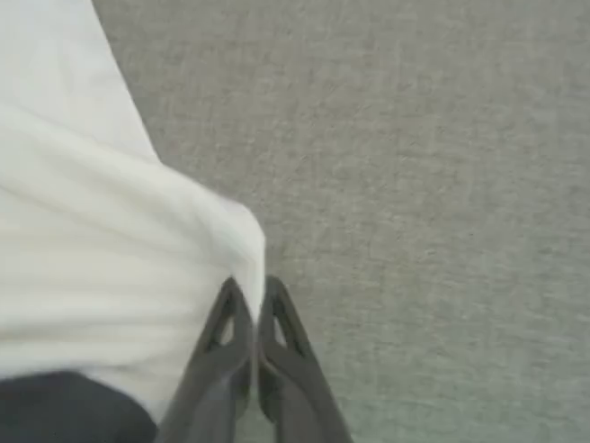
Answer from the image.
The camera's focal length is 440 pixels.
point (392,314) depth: 4.8 in
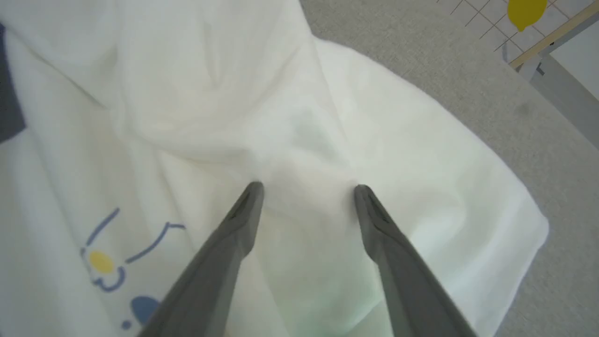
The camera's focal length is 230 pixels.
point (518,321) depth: 5.1 in
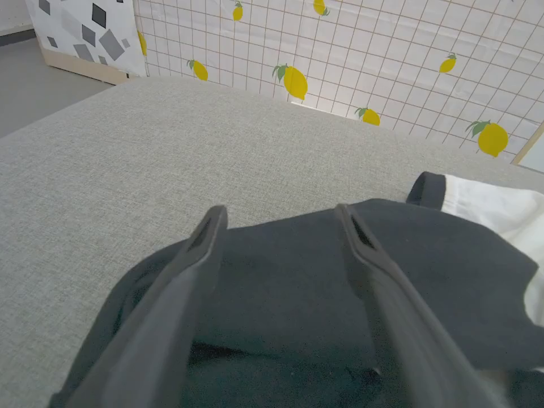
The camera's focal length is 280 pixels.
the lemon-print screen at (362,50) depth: 29.9 in
